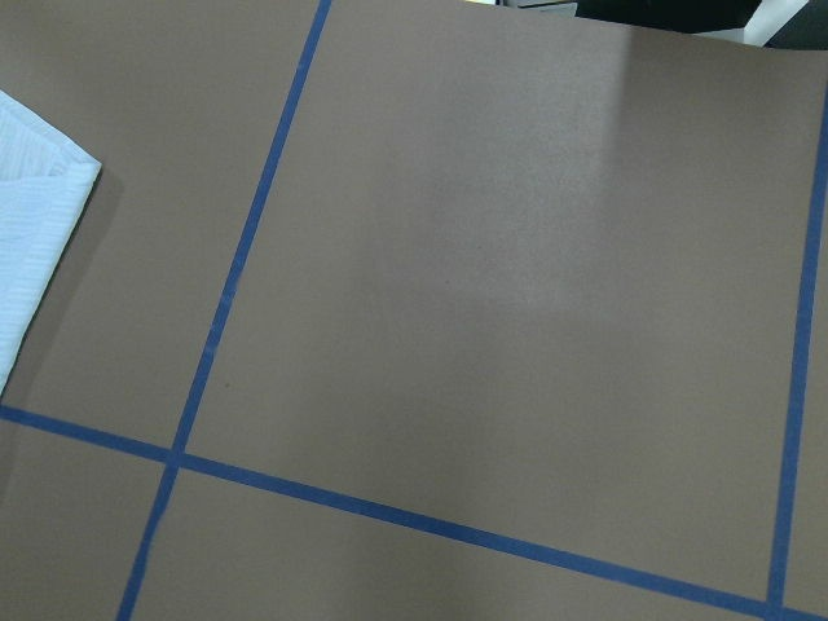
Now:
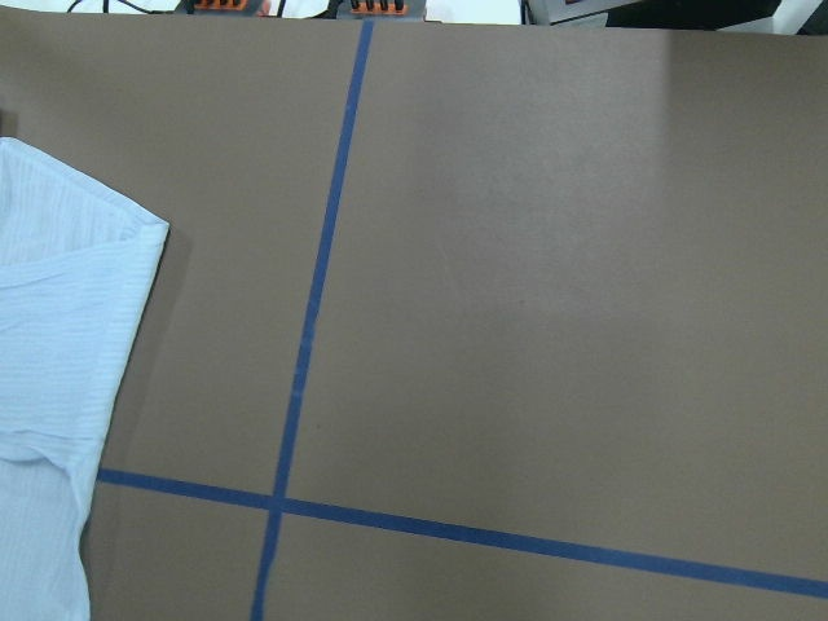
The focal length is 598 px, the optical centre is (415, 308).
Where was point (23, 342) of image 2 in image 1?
out of view
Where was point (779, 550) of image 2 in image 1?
[566, 524]
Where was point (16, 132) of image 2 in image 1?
out of view
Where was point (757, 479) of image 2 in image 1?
[560, 456]
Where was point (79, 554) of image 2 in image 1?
out of view
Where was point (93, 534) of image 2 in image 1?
out of view
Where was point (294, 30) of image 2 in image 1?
out of view
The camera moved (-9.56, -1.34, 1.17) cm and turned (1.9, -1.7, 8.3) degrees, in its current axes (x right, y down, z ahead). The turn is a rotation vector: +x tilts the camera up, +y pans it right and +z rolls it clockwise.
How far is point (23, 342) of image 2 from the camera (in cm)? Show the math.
In image 1: out of view, so can't triangulate
Depth by eye ≈ 47.6 cm
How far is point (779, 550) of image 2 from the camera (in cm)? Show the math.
In image 1: (566, 524)
Lens distortion: small
Without the rotation = (566, 524) rotated by (-1.9, 1.7, -8.3) degrees = (619, 523)
Parallax in x = 619 - 779 = -160 px
Pixels from centre = 619 - 415 = 204 px
Depth = (focal length × move right - pixels from centre × move ahead) / parallax = (598 × (-9.56) - 204 × 1.17) / (-160) = (-5716.88 - 238.68) / (-160) = -5955.56 / (-160) = 37.2 cm
